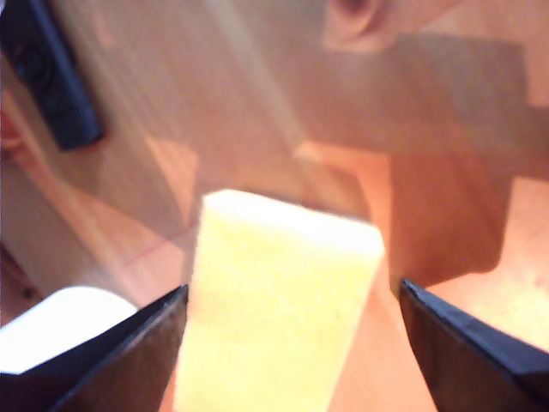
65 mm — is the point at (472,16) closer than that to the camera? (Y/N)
N.
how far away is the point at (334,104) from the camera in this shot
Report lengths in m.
Approximately 0.119 m.
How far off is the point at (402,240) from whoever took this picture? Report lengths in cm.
Approximately 12.8 cm.
